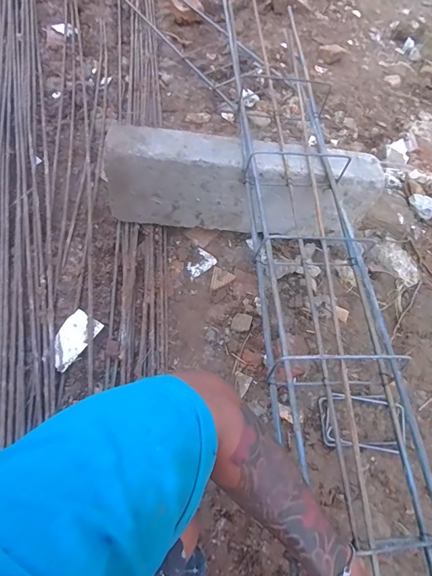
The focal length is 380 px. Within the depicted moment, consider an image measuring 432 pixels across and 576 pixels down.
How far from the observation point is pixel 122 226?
0.927 m

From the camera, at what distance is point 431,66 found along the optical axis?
1.588m

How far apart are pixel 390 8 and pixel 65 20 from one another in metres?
1.449

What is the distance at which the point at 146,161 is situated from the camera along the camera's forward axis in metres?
0.764

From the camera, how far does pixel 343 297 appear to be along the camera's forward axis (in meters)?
0.902

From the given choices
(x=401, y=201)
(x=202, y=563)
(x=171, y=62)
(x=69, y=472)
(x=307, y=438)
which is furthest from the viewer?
(x=171, y=62)

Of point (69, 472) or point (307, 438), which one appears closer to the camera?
point (69, 472)

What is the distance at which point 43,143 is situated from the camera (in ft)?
3.378

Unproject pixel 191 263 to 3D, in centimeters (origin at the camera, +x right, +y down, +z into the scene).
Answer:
(-6.1, -6.1, 94.2)

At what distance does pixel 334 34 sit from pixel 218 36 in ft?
1.670

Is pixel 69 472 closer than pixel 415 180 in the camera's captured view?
Yes

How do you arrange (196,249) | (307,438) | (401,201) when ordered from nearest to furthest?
(307,438), (196,249), (401,201)

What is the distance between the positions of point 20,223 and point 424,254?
100.8 cm

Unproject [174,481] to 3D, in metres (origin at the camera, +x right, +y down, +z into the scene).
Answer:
(-0.026, 0.120, 0.243)

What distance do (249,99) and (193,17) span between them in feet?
1.583

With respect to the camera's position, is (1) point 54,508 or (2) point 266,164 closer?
(1) point 54,508

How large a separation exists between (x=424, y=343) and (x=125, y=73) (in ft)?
3.938

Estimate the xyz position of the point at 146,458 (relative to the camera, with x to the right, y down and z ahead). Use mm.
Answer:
(-42, 104, 238)

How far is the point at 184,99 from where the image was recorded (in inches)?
49.67

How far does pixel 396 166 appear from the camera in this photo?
119.4cm

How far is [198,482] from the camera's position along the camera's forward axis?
0.261m

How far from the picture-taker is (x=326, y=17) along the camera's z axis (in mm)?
1611

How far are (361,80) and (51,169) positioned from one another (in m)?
1.191
